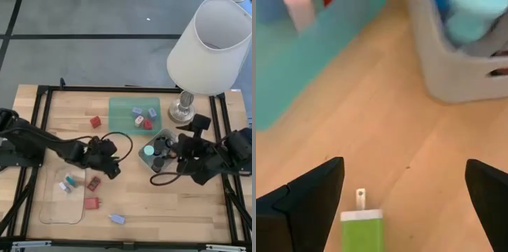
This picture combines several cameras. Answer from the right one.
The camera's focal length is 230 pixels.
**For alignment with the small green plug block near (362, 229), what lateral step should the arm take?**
Left: 2.5 centimetres.

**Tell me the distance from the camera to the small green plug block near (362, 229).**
~16.4 centimetres.

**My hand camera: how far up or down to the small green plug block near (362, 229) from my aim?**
Down: 7.0 centimetres.

